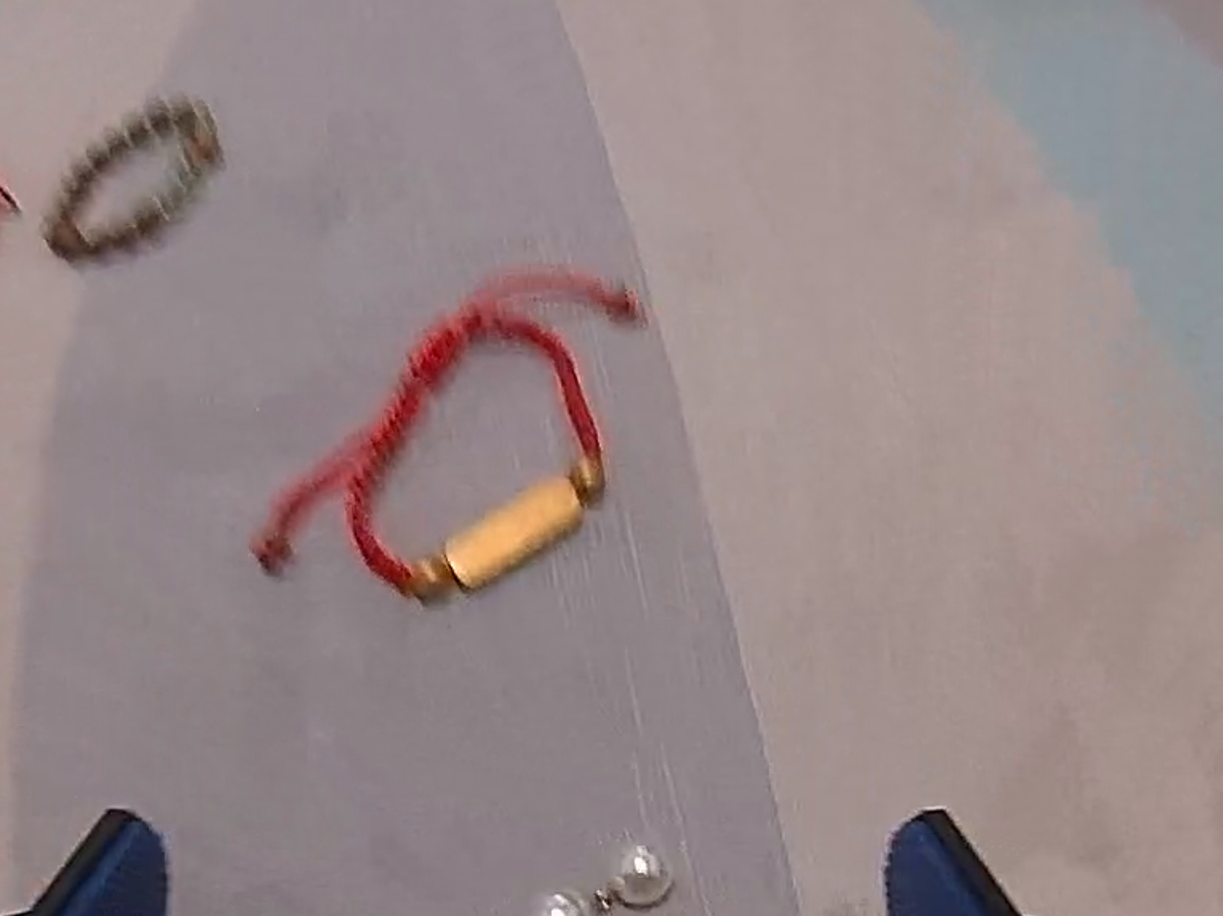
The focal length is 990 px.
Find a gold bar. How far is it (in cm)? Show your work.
Position in the image: (541, 513)
Endpoints: (451, 574), (579, 493)
Size in pixels = √((579 − 451)² + (574 − 493)²) = 151 px
Actual size ≈ 3.0 cm
Distance from the camera = focal length × actual size ÷ size in pixels = 990 × 3.0 ÷ 151 = 19.7 cm
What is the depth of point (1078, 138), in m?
0.281
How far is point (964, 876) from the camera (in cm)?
9.8
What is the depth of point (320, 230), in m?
0.249
